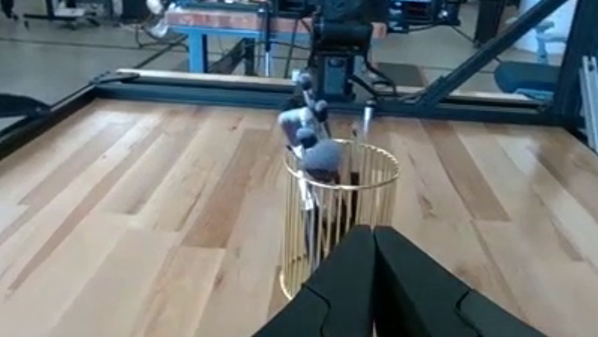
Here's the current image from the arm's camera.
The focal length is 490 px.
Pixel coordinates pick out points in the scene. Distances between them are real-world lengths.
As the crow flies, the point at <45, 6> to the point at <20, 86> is 1.492 m.
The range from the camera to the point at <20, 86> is 3.420 m.
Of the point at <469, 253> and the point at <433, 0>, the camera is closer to the point at <469, 253>.
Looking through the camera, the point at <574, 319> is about 0.335 m away.
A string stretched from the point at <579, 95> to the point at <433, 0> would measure 0.313 m.
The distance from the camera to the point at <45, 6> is 4.537 m.
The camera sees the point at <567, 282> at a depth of 0.375 m.
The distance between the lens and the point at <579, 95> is 0.699 m.
